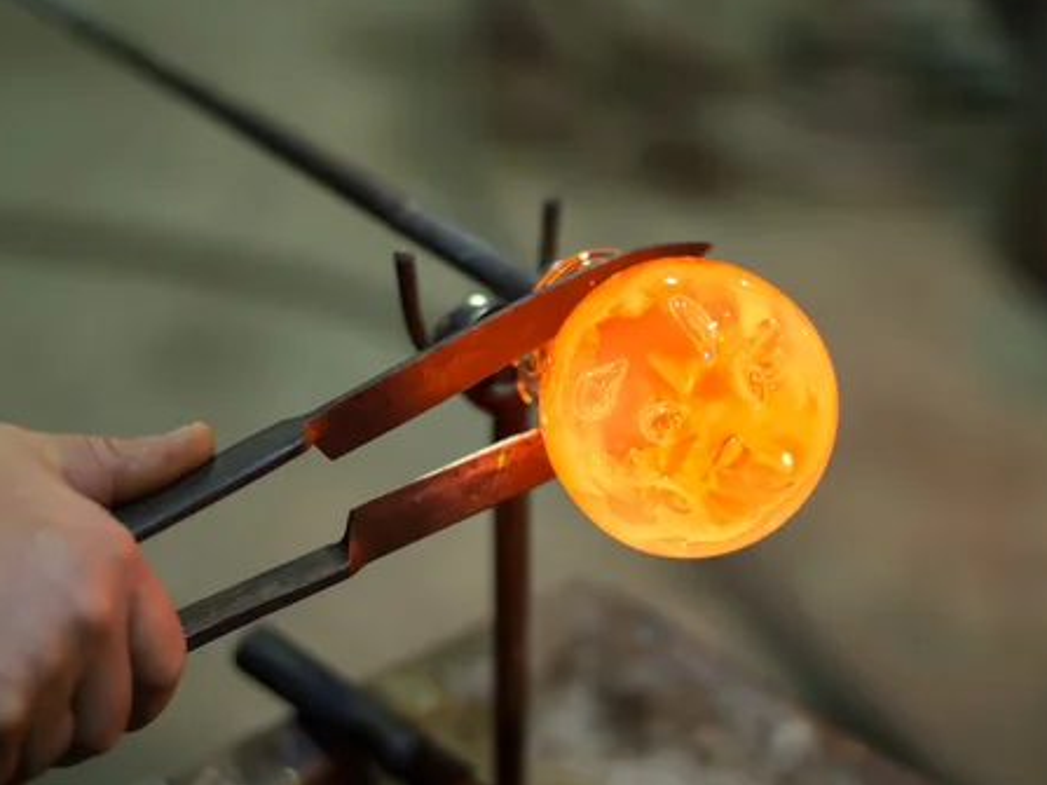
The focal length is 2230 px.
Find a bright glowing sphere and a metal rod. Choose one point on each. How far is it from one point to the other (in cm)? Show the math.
Bright glowing sphere: pixel (687, 406), depth: about 68.0 cm
Metal rod: pixel (514, 579), depth: about 88.1 cm
Gap in the image plane: about 7.9 cm
Depth gap = 88.1 - 68.0 = 20.1 cm
Total distance = sqrt(gap in the image plane^2 + depth gap^2) = sqrt(7.9^2 + 20.1^2) = 21.6 cm
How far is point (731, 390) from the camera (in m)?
0.676
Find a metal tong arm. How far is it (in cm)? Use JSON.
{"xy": [387, 394], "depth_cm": 67.4}
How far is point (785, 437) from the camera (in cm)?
67.5
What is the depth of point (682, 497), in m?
0.688
